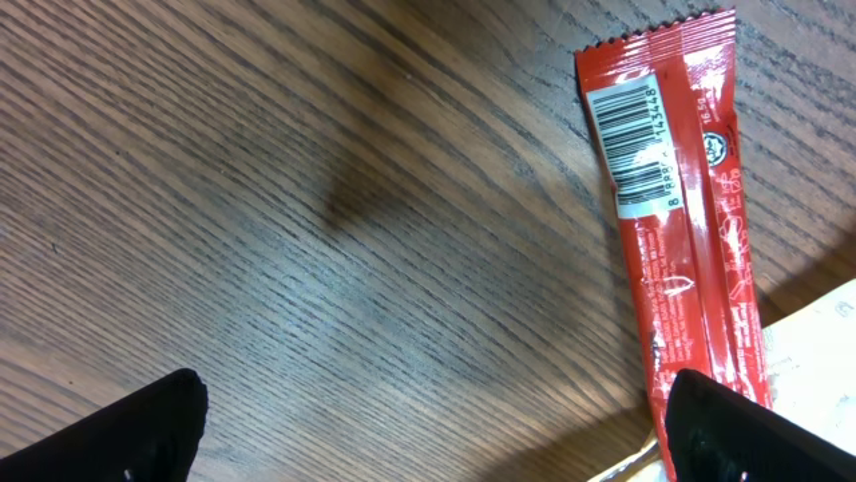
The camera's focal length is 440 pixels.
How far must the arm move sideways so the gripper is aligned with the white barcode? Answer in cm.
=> 4.9 to the right
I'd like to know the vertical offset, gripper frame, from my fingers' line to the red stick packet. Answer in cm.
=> 6.3 up
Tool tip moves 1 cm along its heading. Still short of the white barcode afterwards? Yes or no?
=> yes
